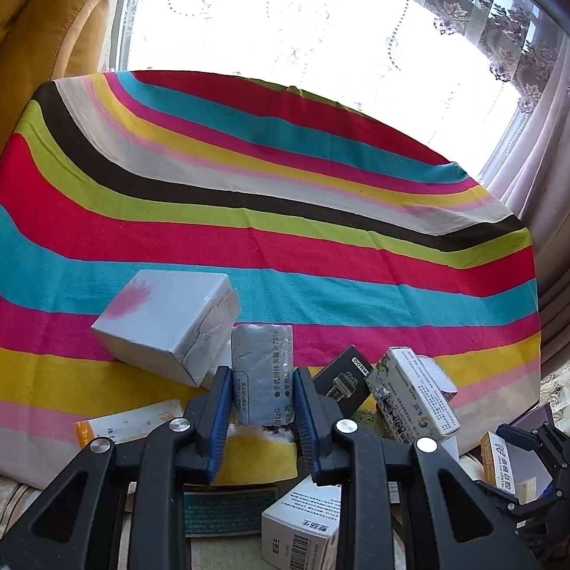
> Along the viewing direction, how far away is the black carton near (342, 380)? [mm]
180 mm.
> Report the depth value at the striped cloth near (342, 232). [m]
0.366 m.
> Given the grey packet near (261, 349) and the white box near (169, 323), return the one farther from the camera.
The white box.
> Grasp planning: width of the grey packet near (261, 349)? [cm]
2.5 cm.
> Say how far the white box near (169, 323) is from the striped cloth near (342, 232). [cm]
29.9 cm.
